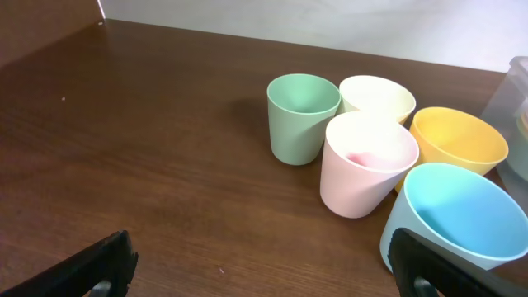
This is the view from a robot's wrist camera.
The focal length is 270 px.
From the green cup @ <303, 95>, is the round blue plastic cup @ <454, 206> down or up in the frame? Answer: down
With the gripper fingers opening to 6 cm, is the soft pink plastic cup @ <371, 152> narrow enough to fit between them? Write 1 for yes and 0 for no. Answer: 0
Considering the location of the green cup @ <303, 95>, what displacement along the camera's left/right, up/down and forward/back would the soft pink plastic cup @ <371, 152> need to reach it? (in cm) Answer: 6.3 cm to the left; 6.6 cm up; 4.1 cm forward
